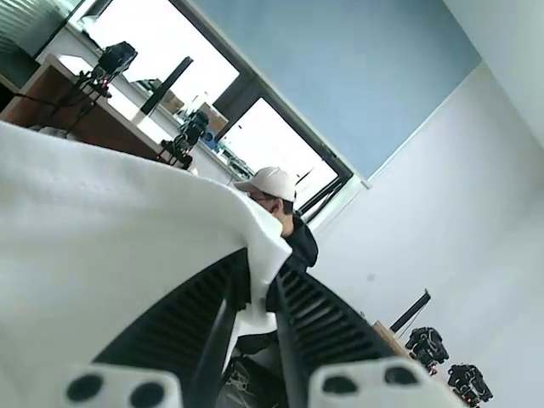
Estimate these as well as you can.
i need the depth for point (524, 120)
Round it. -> 11 ft
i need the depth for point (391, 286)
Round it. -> 12 ft
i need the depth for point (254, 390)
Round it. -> 8 ft
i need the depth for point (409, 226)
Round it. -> 11 ft
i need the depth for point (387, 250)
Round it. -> 11 ft
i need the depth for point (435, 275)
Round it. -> 12 ft
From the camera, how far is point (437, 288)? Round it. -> 12 ft
